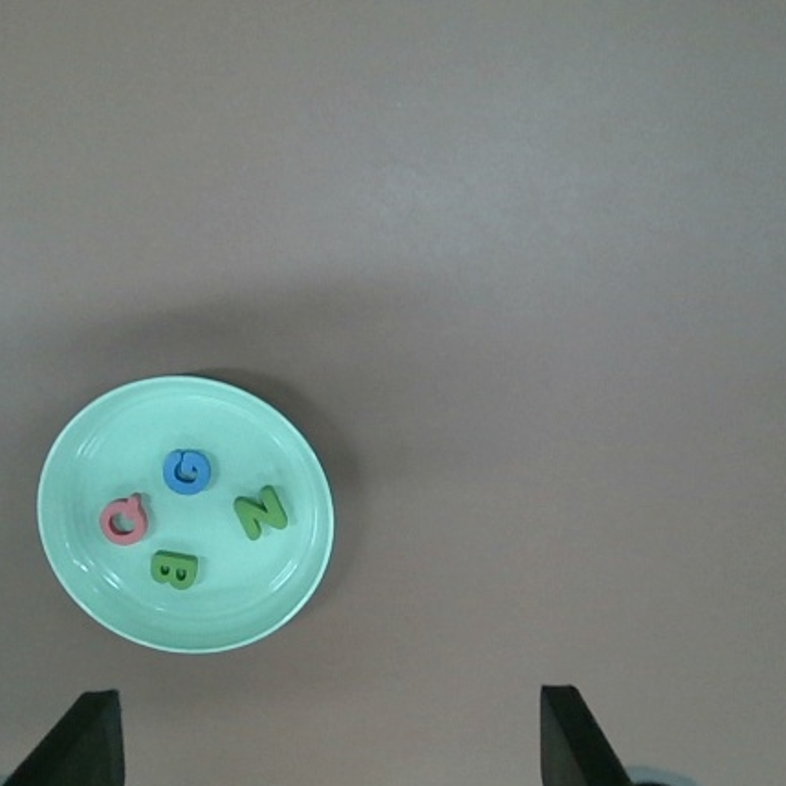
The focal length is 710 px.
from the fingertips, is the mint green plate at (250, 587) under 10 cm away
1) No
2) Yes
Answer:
1
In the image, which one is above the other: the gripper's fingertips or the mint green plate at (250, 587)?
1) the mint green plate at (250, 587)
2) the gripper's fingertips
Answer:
1
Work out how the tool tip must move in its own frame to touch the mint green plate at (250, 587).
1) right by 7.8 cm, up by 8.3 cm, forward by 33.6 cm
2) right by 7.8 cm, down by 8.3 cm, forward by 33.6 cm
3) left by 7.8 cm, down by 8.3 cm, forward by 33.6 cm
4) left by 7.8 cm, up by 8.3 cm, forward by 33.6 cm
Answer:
3
